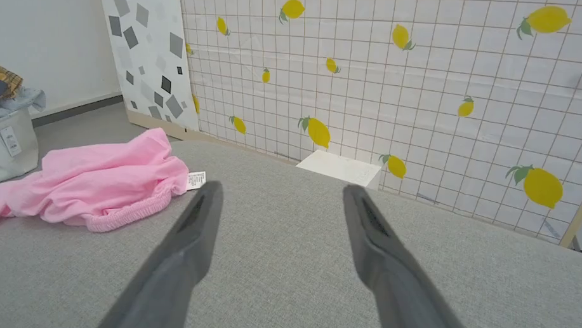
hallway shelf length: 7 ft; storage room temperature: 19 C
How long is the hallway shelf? The hallway shelf is 7 ft long.
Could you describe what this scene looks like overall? A pink piece of fabric lies crumpled on a grey surface, with two dark gripper fingers reaching in from the bottom. Behind it stand white panels, one with a grid and yellow lemons and another with grey diamond shapes. A white container with some fabric on it is partly visible at the left edge.
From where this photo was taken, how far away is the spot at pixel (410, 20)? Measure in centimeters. About 75.5 cm
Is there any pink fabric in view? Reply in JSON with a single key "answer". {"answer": "yes"}
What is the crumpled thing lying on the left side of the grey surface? It is a piece of soft pink fabric that looks like a garment.
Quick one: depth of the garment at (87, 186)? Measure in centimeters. About 34.0 cm
